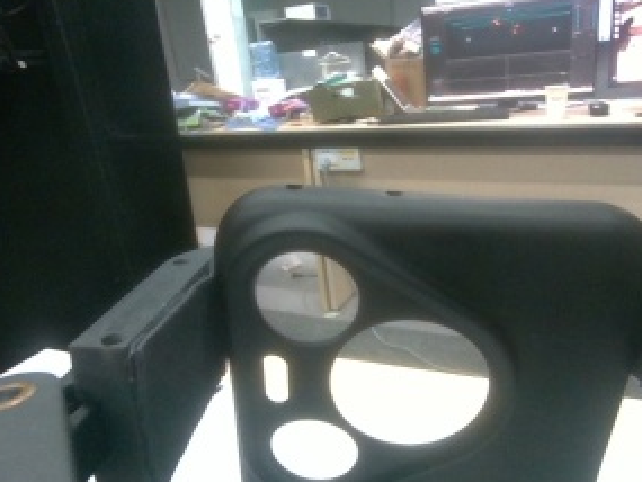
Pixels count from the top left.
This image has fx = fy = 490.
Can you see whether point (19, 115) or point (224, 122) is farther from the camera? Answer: Point (224, 122)
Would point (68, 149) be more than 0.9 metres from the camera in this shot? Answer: Yes
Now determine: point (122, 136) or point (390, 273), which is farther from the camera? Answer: Point (122, 136)
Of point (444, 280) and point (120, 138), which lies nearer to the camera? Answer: Point (444, 280)
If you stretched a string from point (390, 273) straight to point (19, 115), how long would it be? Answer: Roughly 1.57 metres
